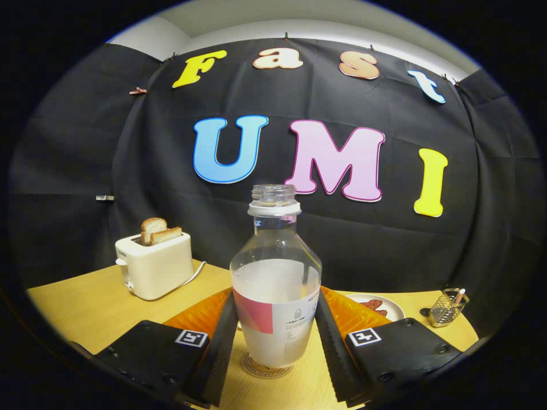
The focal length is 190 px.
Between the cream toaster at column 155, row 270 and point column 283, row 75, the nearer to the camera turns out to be the cream toaster at column 155, row 270.
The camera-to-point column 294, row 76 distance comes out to 61 cm.
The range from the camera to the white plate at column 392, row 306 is 34 cm.
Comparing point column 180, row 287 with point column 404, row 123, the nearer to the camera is point column 180, row 287.
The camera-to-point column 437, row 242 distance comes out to 51 cm.
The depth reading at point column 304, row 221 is 63 cm.
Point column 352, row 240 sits 59 cm from the camera.
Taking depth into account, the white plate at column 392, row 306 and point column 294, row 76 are 100 cm apart.
